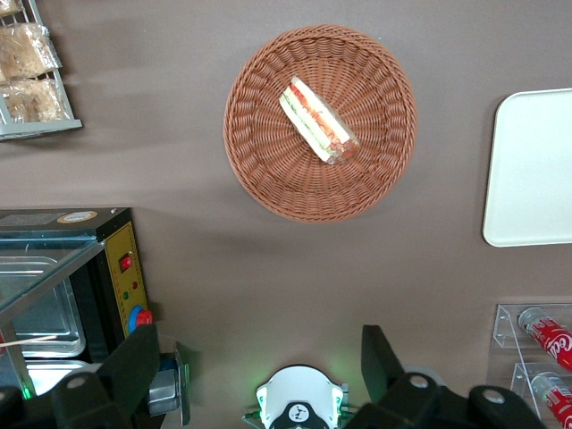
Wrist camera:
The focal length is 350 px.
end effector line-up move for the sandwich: Right 0.057 m; up 0.135 m
